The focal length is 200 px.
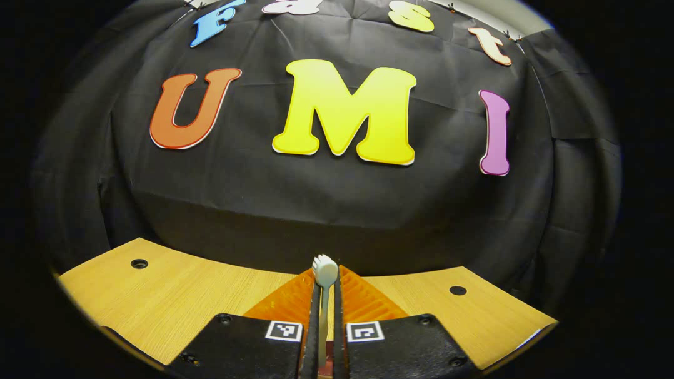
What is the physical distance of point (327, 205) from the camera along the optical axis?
448 millimetres

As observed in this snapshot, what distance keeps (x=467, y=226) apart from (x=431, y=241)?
13.6 cm

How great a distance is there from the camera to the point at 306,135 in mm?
439

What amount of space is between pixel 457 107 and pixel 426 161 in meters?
0.229

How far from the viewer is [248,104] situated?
0.420m

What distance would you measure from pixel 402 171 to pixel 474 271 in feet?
1.635

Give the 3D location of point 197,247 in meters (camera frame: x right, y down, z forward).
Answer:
(-0.360, 0.174, 0.405)

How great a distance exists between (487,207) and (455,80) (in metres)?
0.461

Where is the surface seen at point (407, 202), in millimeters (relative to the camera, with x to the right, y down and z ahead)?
(172, 36, 466)

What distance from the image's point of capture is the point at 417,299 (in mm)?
363

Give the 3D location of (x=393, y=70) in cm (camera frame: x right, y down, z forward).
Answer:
(16.0, -37.6, 45.0)

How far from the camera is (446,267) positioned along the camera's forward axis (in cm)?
50.9

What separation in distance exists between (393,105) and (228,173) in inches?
17.58

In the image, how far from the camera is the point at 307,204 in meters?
0.442

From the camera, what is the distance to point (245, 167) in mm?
422

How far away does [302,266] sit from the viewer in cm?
44.7

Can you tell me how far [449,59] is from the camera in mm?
463

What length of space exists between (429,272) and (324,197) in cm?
39.3
